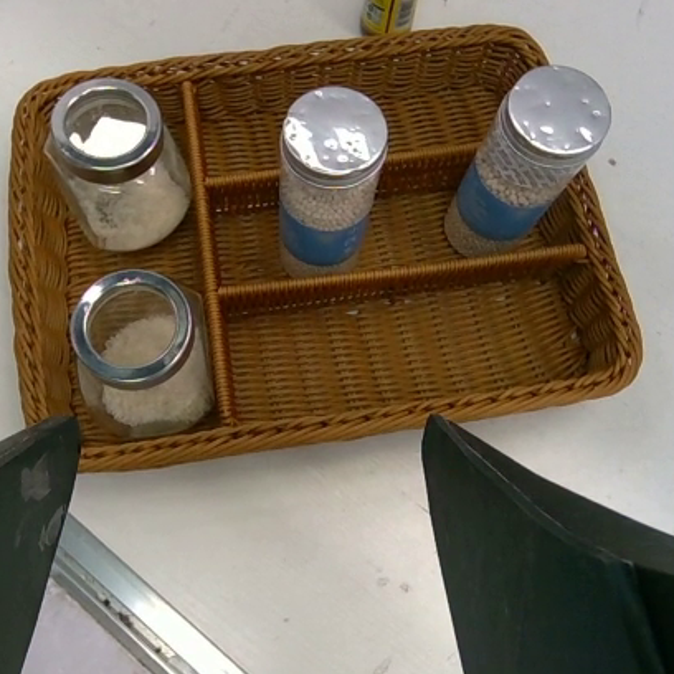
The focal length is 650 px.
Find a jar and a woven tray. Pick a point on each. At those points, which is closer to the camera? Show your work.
Jar: at (123, 180), depth ≈ 40.4 cm
Woven tray: at (405, 337), depth ≈ 47.1 cm
Depths: 40.4 < 47.1
Closer: jar
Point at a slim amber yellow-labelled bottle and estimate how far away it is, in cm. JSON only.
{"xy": [398, 7], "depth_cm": 51.3}
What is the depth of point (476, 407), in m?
0.401
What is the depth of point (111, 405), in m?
0.380
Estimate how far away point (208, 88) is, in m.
0.490
